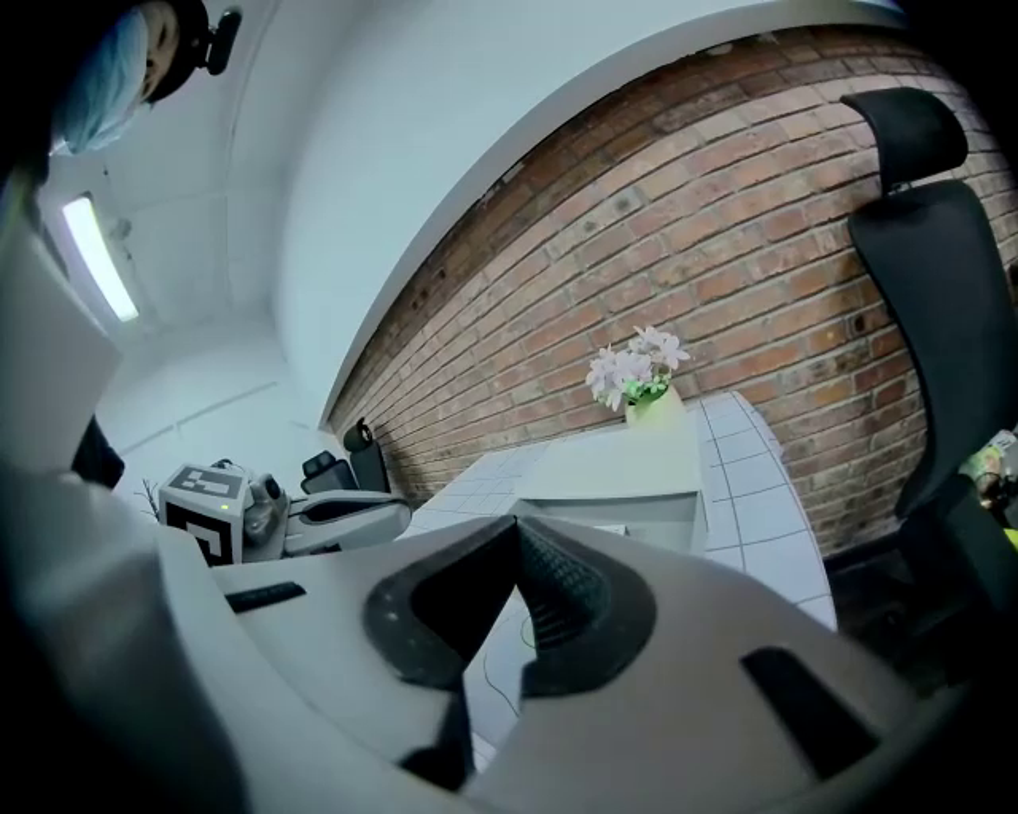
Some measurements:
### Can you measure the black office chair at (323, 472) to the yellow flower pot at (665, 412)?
A straight line from the black office chair at (323, 472) to the yellow flower pot at (665, 412) would be 281.3 centimetres long.

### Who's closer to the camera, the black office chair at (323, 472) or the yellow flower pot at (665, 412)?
Between the yellow flower pot at (665, 412) and the black office chair at (323, 472), the nearer to the camera turns out to be the yellow flower pot.

